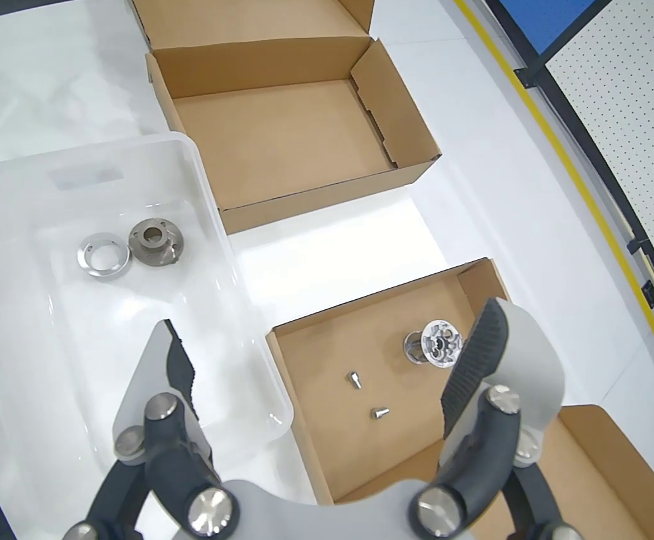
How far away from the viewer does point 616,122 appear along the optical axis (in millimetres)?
1500

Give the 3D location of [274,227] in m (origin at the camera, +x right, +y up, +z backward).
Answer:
(-0.072, 0.051, -0.402)

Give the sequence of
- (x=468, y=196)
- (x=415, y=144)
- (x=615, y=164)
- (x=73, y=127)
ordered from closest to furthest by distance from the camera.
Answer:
1. (x=73, y=127)
2. (x=415, y=144)
3. (x=468, y=196)
4. (x=615, y=164)

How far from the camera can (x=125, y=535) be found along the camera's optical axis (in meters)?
0.06

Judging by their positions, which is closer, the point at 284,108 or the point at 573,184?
the point at 284,108

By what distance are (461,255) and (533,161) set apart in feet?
2.68

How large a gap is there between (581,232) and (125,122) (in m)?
1.99

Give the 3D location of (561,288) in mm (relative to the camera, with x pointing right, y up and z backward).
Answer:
(1124, -96, -1398)

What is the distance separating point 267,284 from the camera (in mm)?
377

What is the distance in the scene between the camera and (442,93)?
1499 mm

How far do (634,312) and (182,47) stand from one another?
2247mm

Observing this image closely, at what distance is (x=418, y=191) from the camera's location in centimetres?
129.3

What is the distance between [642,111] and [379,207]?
1886 millimetres

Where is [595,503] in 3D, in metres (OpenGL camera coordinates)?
(0.299, -0.261, -0.296)

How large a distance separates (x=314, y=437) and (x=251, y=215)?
0.877 ft

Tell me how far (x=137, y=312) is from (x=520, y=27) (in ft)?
7.60

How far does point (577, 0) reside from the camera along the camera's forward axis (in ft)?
4.48

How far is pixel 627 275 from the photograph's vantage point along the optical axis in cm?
160.0

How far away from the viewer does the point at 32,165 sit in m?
0.26

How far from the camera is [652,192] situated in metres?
1.50

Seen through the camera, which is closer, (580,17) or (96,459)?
(96,459)

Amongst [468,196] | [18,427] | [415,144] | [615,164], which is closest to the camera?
[18,427]

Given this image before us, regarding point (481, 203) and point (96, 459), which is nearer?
point (96, 459)
